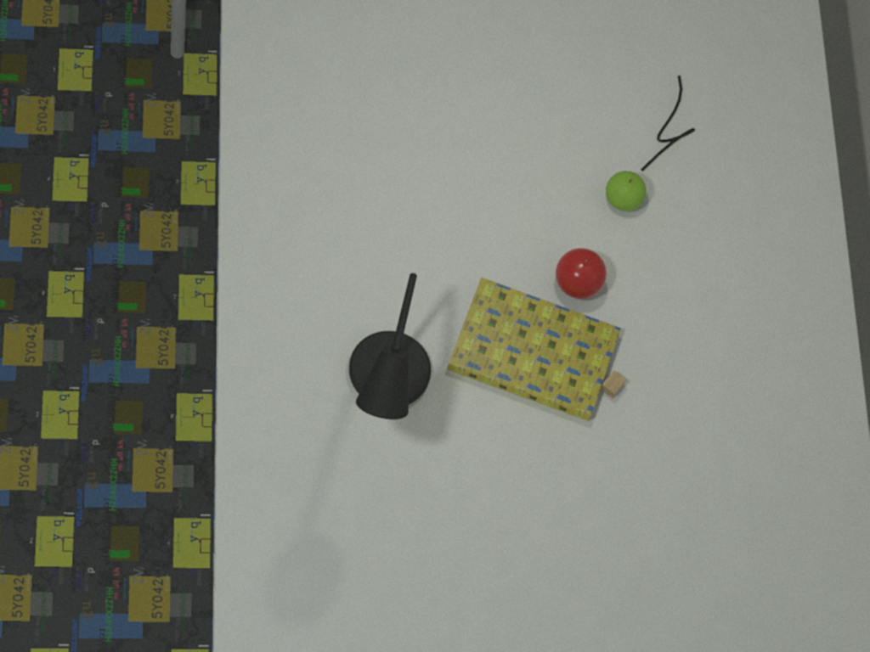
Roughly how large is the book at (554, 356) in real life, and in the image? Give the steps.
Actual size ≈ 23.9 cm
Endpoints: (464, 323), (604, 374)
Apparent size = √((604 - 464)² + (374 - 323)²) = 149 px
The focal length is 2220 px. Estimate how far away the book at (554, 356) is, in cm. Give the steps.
Distance = focal length · actual size / apparent size = 2220 · 23.9 / 149 = 356.1 cm
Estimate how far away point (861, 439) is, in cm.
358.2
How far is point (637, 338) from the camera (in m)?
3.609
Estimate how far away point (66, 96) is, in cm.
458.2
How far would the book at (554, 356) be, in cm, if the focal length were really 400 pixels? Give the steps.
Distance = focal length · actual size / apparent size = 400 · 23.9 / 149 = 64.2 cm
